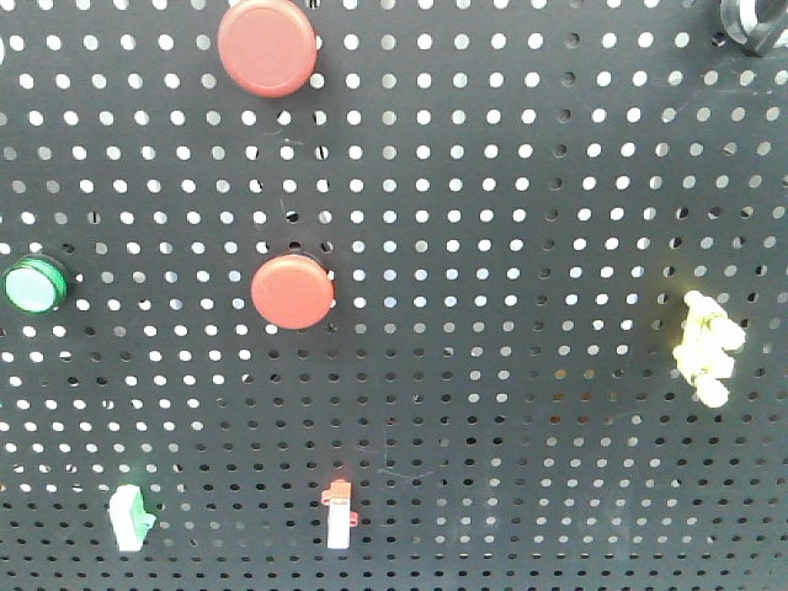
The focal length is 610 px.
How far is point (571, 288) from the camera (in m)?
0.315
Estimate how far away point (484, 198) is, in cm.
29.2
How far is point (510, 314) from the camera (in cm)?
32.0
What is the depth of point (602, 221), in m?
0.299
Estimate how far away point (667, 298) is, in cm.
32.0
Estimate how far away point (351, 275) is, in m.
0.309
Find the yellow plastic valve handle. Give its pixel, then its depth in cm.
(703, 358), 30.1 cm
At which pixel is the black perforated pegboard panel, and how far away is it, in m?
(512, 209), 0.294 m
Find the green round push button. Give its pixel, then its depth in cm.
(31, 285), 29.4 cm
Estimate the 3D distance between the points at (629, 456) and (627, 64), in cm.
22.4
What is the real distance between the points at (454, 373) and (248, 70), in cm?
18.7
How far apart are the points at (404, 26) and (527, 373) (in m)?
0.190
